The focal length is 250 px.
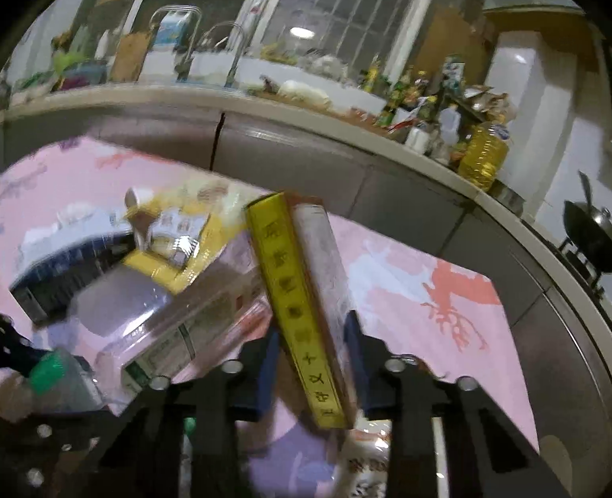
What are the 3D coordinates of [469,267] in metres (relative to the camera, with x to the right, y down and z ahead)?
(0.512, 0.054, 0.643)

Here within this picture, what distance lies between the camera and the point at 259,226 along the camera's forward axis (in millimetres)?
96

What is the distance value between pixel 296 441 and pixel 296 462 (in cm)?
1.3

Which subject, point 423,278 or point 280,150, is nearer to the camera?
point 423,278

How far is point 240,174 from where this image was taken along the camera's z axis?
57.9 cm

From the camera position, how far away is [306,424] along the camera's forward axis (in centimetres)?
11.3

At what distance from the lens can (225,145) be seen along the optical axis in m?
0.533

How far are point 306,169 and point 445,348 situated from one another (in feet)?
1.687

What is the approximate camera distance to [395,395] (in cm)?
6.4

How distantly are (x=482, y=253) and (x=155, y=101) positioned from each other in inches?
39.09

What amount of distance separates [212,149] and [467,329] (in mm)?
615

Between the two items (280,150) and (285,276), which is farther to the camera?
(280,150)

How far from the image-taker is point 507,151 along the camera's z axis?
685 millimetres

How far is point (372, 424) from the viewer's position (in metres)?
0.119

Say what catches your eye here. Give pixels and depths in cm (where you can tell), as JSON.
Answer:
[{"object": "bottle", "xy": [180, 343]}, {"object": "narrow yellow box", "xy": [298, 291], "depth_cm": 9.3}]

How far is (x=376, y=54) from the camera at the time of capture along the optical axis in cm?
89.0

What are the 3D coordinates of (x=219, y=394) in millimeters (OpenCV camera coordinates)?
(-27, 44, 62)

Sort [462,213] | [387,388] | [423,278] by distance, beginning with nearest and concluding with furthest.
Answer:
[387,388] → [423,278] → [462,213]
